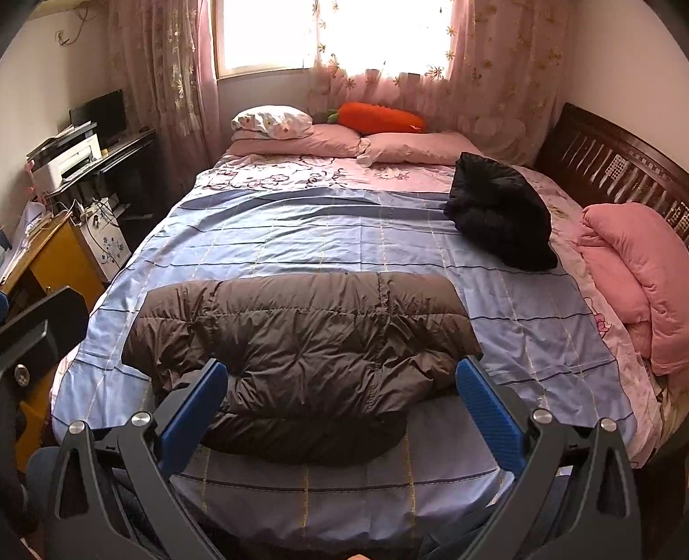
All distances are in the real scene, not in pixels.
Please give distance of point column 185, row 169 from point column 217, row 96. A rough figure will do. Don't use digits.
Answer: fifty-three centimetres
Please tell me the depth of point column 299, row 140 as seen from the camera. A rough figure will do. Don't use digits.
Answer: one hundred twenty-one centimetres
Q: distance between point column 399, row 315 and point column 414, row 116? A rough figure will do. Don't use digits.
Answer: one hundred forty centimetres
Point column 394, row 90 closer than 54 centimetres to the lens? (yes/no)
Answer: no
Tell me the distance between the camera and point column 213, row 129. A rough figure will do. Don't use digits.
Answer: one hundred forty-two centimetres
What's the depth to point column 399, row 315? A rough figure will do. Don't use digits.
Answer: forty-two centimetres
